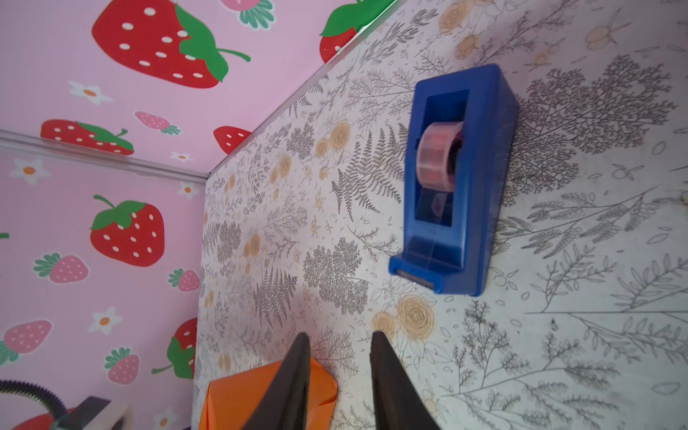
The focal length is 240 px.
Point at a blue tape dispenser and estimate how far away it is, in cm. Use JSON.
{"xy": [448, 108], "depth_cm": 18.4}
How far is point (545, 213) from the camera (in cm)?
17.7
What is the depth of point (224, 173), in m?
0.69
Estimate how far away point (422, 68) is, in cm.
26.5
